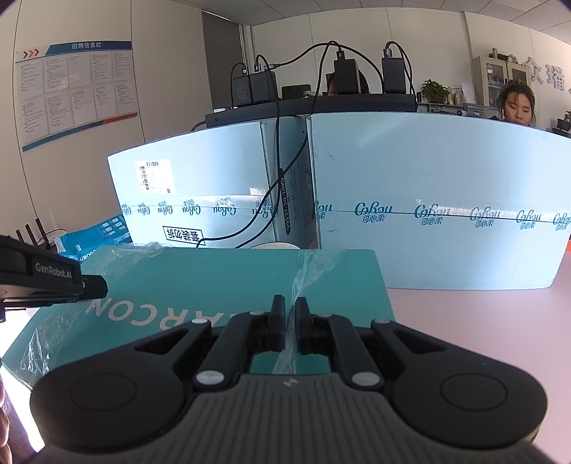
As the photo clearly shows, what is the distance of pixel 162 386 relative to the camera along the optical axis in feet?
0.159

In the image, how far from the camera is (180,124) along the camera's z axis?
2.430 metres

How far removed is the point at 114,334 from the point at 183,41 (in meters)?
3.197

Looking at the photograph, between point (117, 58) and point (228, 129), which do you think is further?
point (117, 58)

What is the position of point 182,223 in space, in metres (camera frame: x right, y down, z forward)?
(-0.218, -0.029, 0.526)

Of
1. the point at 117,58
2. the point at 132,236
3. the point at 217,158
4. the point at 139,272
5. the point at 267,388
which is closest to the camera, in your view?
the point at 267,388

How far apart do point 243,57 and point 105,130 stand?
2.695m

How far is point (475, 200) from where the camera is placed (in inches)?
11.90

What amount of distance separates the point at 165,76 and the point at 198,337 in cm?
285.8

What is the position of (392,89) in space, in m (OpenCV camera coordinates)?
(0.172, -0.241, 0.363)

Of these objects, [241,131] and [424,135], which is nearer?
[424,135]

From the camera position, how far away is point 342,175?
0.351 m

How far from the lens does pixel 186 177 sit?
461 millimetres

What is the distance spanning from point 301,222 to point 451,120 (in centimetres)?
33.1

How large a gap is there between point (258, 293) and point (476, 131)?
330 mm

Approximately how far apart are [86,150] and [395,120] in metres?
2.099

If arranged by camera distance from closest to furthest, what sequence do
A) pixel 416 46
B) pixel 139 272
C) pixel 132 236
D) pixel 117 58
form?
pixel 139 272, pixel 132 236, pixel 117 58, pixel 416 46

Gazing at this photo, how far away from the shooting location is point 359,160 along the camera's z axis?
0.335 m

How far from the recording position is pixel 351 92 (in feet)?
1.288

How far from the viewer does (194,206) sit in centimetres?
48.8

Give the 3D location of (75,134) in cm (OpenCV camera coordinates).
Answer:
(-155.2, -75.4, 137.9)

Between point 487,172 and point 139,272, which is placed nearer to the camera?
point 139,272

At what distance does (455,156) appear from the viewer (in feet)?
0.945
